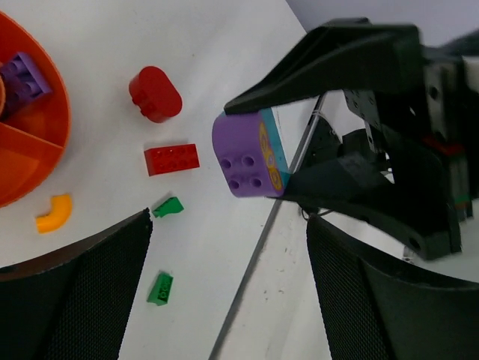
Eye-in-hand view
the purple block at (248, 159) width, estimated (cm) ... 4.3
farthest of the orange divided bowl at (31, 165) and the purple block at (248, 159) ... orange divided bowl
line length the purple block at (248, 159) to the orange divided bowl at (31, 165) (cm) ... 20.5
